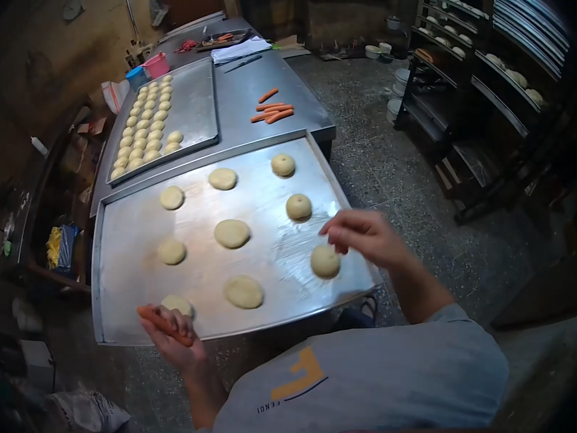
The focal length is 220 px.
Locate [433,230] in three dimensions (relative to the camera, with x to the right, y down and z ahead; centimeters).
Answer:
(103.9, 10.6, 134.9)

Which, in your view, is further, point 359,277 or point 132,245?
point 132,245

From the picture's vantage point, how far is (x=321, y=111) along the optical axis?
65.6cm

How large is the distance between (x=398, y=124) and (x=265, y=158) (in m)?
1.697

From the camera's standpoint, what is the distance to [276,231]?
47.7 centimetres

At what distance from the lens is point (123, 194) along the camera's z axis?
560 millimetres

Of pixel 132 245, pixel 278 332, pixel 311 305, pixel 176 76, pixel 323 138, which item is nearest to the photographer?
pixel 311 305

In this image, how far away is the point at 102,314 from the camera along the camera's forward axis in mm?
402

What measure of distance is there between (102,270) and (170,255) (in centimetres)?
25.9

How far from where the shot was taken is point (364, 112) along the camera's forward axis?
1903mm

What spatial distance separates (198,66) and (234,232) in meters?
0.979

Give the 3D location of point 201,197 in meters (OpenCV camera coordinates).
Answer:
(-0.217, -0.048, 0.523)

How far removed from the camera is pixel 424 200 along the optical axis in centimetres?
144.7

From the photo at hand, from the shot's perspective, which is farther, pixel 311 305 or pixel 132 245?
pixel 132 245

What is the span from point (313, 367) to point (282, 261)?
0.242 m

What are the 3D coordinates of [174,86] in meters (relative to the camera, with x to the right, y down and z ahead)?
(-0.552, -0.638, 0.844)

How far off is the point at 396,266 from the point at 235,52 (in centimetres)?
119.4

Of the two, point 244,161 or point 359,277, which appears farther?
point 244,161

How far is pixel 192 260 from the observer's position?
451 mm

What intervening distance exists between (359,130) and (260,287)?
1785mm

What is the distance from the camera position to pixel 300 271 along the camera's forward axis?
43.4cm

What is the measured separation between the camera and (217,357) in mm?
1156

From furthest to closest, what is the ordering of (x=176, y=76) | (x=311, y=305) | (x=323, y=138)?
(x=176, y=76) > (x=323, y=138) > (x=311, y=305)
